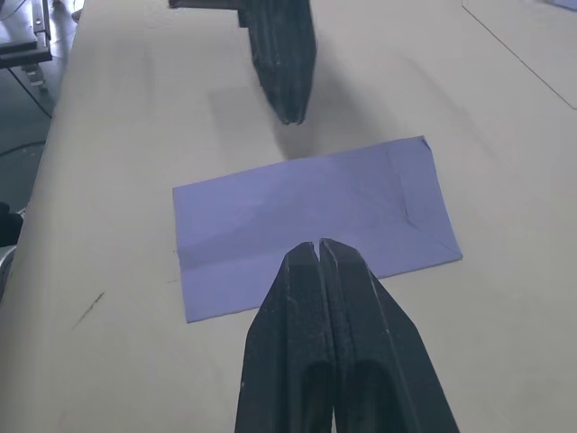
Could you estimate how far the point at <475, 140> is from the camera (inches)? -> Roughly 8.8 inches.
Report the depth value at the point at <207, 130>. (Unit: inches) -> 8.6 inches or so.
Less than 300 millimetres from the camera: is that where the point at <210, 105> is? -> yes
